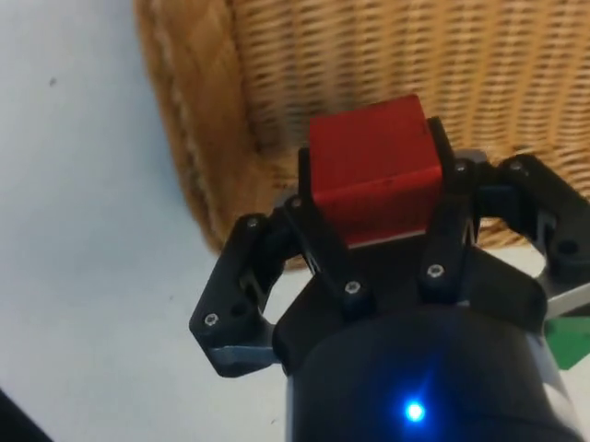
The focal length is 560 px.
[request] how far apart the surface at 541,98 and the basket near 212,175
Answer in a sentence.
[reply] The 3D distance between the surface at 541,98 and the basket near 212,175 comes to 0.182 meters.
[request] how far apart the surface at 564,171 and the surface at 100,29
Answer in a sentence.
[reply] The 3D distance between the surface at 564,171 and the surface at 100,29 comes to 0.267 meters.
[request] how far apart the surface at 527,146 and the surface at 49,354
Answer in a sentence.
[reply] The 3D distance between the surface at 527,146 and the surface at 49,354 comes to 0.393 meters.
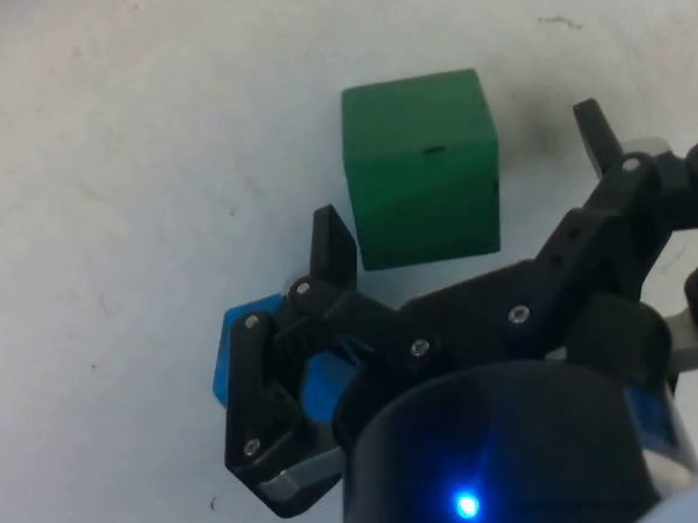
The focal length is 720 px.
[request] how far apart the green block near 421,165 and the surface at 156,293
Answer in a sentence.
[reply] The 3D distance between the green block near 421,165 and the surface at 156,293 comes to 0.157 meters.
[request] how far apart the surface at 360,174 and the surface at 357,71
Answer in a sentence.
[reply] The 3D distance between the surface at 360,174 and the surface at 357,71 comes to 0.051 meters.
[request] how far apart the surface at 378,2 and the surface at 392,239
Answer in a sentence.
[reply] The 3D distance between the surface at 378,2 and the surface at 392,239 comes to 0.080 meters.
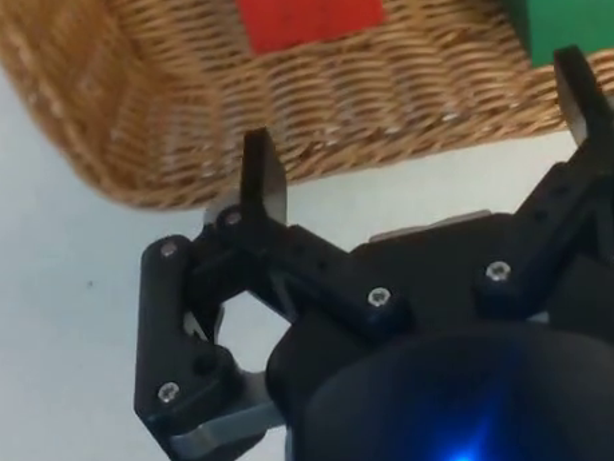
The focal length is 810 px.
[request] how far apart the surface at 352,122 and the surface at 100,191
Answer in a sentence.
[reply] The 3D distance between the surface at 352,122 and the surface at 100,191 comes to 0.109 meters.
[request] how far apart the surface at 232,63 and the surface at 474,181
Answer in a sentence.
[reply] The 3D distance between the surface at 232,63 and the surface at 474,181 comes to 0.147 meters.
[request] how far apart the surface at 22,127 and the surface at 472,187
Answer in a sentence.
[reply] The 3D distance between the surface at 22,127 and the surface at 472,187 comes to 0.228 meters.
